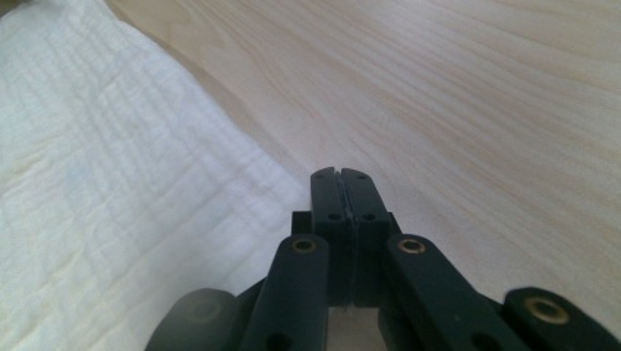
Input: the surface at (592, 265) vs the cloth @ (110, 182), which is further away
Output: the cloth @ (110, 182)
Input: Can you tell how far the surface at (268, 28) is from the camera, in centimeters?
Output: approx. 18.1 centimetres
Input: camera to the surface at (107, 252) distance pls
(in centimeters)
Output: approx. 12.9 centimetres
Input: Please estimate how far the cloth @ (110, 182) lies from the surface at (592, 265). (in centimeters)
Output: approx. 18.8 centimetres
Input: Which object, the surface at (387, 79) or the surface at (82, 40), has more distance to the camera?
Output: the surface at (82, 40)
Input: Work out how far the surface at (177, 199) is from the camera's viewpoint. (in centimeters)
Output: approx. 13.5 centimetres
